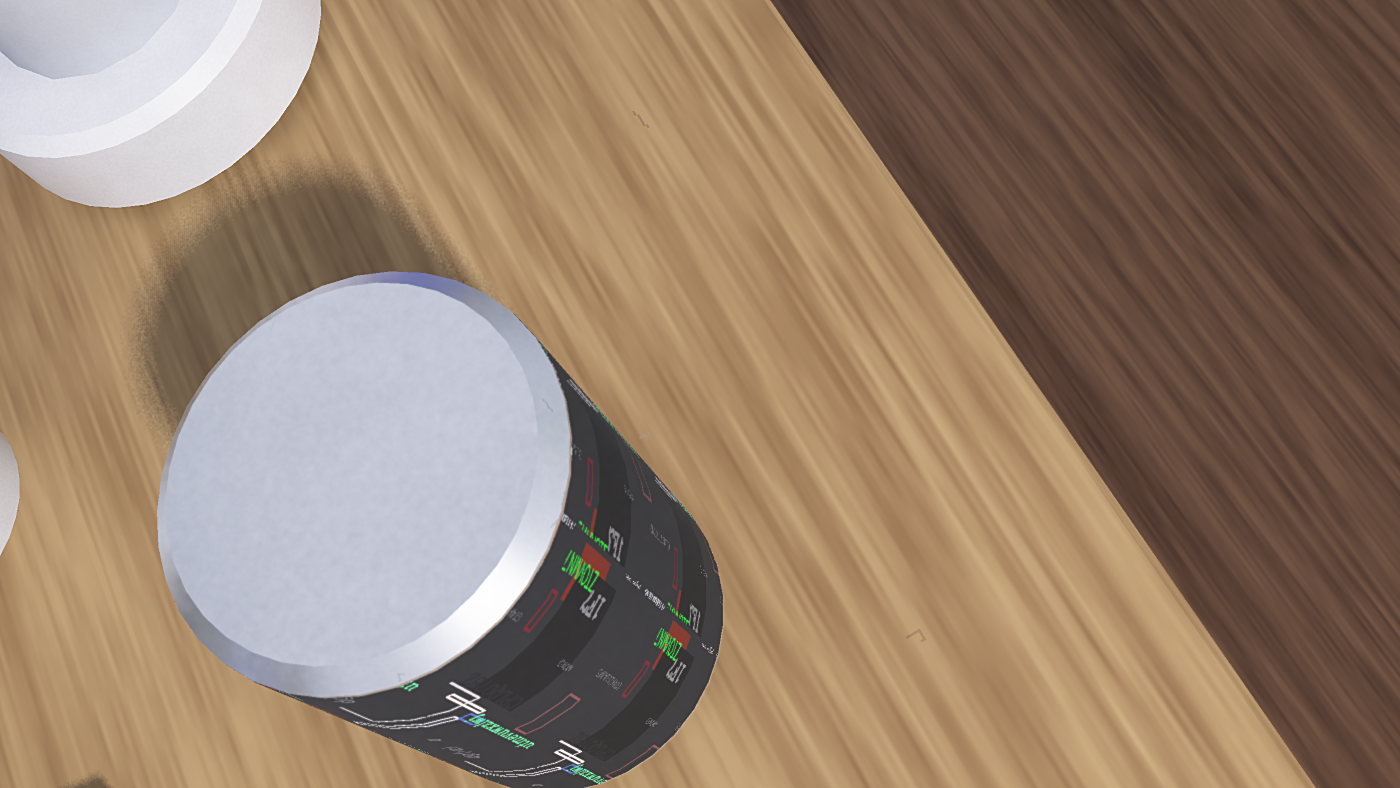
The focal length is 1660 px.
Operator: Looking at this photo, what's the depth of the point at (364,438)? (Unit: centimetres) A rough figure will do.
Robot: 27
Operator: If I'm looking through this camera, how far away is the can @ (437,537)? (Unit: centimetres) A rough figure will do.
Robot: 26
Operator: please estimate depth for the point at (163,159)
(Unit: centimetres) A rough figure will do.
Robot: 42
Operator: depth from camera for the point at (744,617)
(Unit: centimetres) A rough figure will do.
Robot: 36
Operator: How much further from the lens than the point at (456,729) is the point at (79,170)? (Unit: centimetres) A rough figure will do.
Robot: 13
